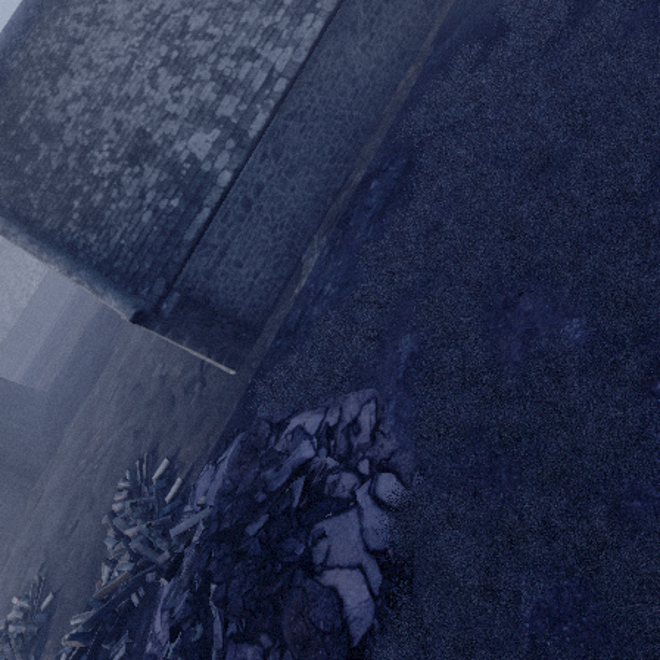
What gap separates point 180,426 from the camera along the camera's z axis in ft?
51.1

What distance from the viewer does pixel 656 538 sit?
4231mm

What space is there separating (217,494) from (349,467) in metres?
3.92

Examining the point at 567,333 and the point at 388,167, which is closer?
the point at 567,333

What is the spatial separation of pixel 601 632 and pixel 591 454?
185 centimetres

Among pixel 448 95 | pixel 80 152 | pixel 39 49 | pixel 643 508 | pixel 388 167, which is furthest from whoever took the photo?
pixel 39 49

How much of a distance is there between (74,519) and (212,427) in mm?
9815

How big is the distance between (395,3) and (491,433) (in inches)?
556

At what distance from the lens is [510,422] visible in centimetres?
609

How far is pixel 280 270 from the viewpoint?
14.6 meters

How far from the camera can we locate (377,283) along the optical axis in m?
10.2

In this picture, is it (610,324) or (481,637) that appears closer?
(481,637)

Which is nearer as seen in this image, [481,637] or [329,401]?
[481,637]

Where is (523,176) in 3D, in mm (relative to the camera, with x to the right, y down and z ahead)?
(3619, -2841, 8602)

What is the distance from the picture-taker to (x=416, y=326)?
9.06m

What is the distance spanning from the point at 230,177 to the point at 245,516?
8800 mm

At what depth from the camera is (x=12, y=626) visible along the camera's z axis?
16936mm

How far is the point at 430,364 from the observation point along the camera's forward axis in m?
8.24

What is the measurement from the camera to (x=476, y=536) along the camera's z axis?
19.3 feet

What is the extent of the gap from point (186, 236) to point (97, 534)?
10.8 m

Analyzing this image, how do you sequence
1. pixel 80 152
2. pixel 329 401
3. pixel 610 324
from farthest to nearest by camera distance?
pixel 80 152
pixel 329 401
pixel 610 324

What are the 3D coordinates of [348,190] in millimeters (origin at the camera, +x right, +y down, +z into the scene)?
(621, -4140, 14424)

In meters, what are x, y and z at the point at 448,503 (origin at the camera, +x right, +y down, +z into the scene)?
(1.65, 2.40, 6.25)
